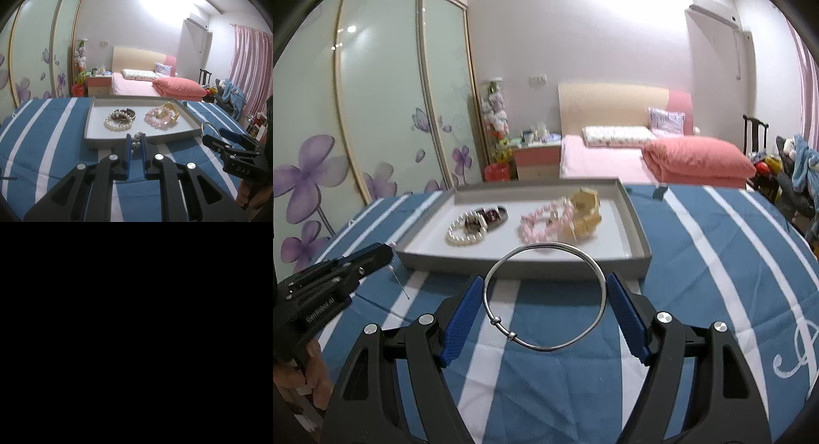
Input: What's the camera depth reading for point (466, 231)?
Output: Approximately 324 mm
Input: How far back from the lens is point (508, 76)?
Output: Approximately 1813 mm
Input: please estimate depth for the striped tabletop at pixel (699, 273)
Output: Approximately 200 mm
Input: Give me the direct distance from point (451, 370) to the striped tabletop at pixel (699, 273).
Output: Approximately 287 mm
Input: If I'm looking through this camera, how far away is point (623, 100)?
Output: Approximately 1772 mm
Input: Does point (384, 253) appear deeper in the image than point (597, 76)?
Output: No
